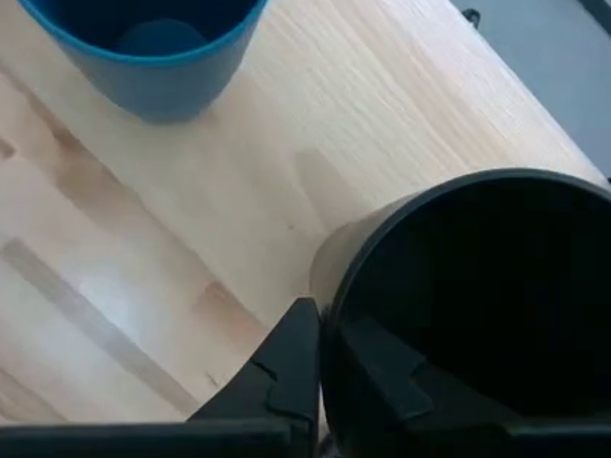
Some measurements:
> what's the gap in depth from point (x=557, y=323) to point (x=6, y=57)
approx. 0.078 m
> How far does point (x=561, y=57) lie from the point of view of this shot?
approx. 1.451 m
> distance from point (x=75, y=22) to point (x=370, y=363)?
approx. 0.171 m
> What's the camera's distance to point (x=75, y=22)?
approx. 0.177 m
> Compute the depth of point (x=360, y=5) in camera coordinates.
approx. 0.254 m
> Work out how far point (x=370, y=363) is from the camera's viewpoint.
approx. 0.076 m
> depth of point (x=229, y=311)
approx. 0.371 m
